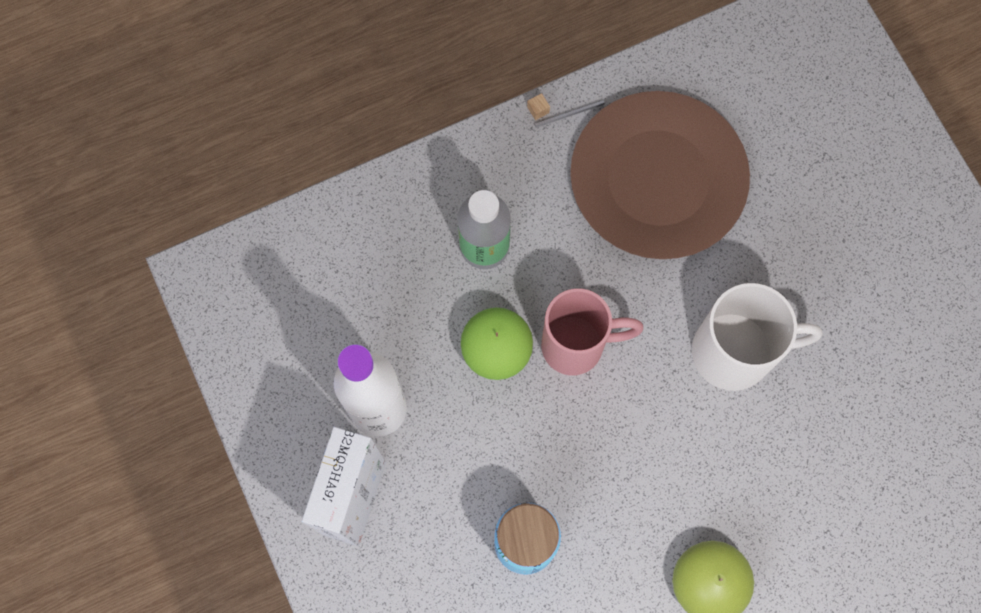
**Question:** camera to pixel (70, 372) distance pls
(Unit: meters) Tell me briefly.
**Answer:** Pixel (70, 372) lies at roughly 2.16 m from the camera.

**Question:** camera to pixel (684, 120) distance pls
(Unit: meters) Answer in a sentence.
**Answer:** From the look of it, pixel (684, 120) is 1.39 m from the camera.

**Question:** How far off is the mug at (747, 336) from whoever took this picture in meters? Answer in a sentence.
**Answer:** The mug at (747, 336) appears at a camera distance of 1.33 m.

